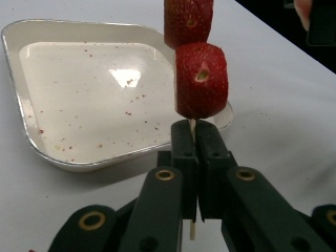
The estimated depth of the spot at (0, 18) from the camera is 207 mm.
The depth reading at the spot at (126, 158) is 128 mm.
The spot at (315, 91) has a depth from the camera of 319 mm.
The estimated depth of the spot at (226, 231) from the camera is 73 mm.
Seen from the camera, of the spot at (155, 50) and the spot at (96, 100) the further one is the spot at (155, 50).
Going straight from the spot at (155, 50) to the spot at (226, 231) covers 214 mm.
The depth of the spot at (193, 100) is 86 mm.
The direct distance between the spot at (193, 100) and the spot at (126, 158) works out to 60 mm.
